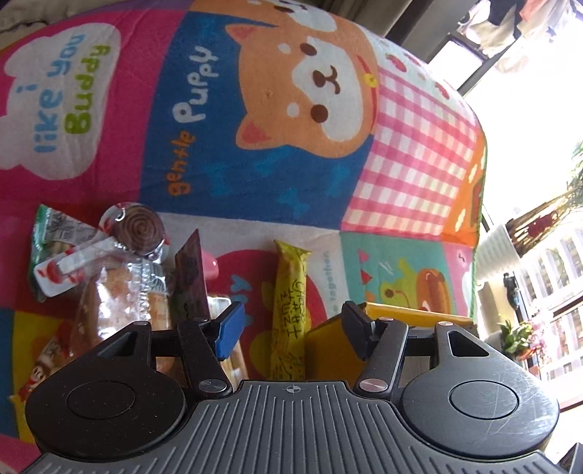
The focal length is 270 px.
<question>From the camera, how far is the brown packet at (191, 281)?</question>
<answer>170mm.</answer>
<question>Tell me how far into the scene the swirl cookie pack at (140, 230) sits, measured from the camera.</question>
<answer>174mm.</answer>
<question>How far off is the yellow snack stick at (289, 306) from the spot at pixel (431, 86)?</question>
<answer>317mm.</answer>
<question>Checking: how far is the yellow snack stick at (289, 306) from my camera right now?</question>
<answer>211mm.</answer>
<question>Does the spot at pixel (280, 41) or the spot at pixel (431, 86) sit farther from the camera?</question>
<answer>The spot at pixel (431, 86).</answer>
<question>Please report the distance between the lens and the spot at pixel (523, 254).</question>
<answer>1142mm.</answer>
